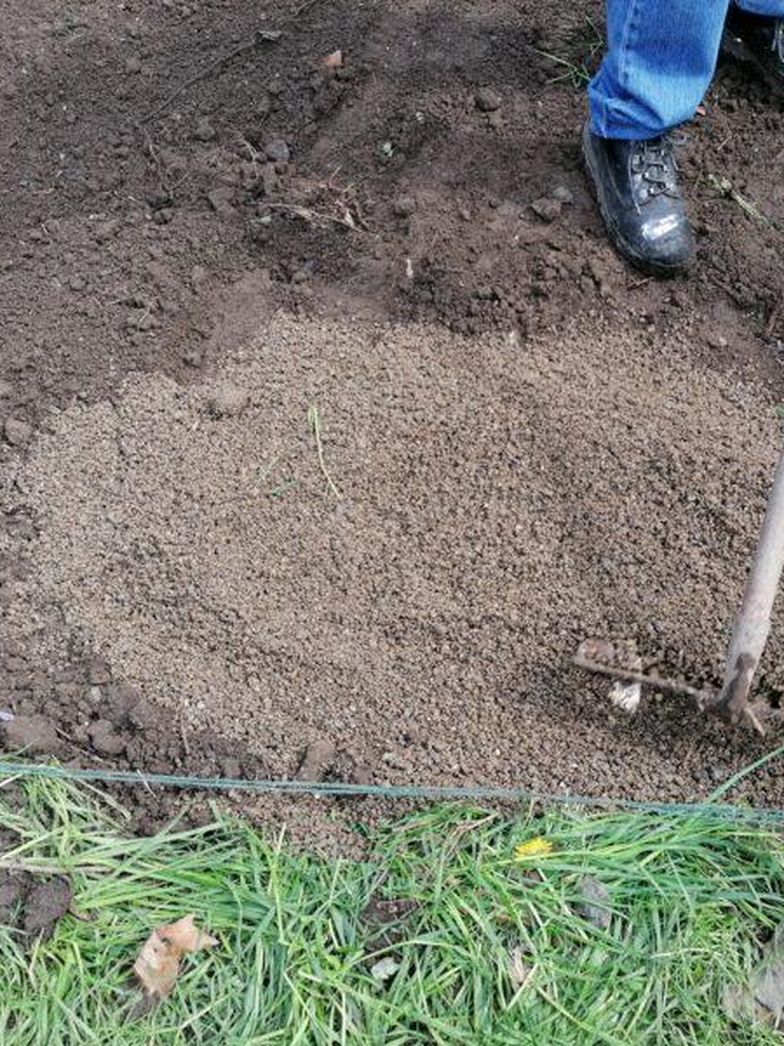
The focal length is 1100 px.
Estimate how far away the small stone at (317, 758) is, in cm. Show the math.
Edges: (326, 740), (306, 781)
Actual size ≈ 9.0 cm
Size in the image = √((326 − 306)² + (781 − 740)²) = 46 px
Distance from the camera = focal length × actual size ÷ size in the image = 1100 × 9.0 ÷ 46 = 215.2 cm
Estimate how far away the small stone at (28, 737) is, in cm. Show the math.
Edges: (2, 735), (58, 735)
Actual size ≈ 11.0 cm
Size in the image = 58 − 2 = 56 px
Distance from the camera = focal length × actual size ÷ size in the image = 1100 × 11.0 ÷ 56 = 216.1 cm
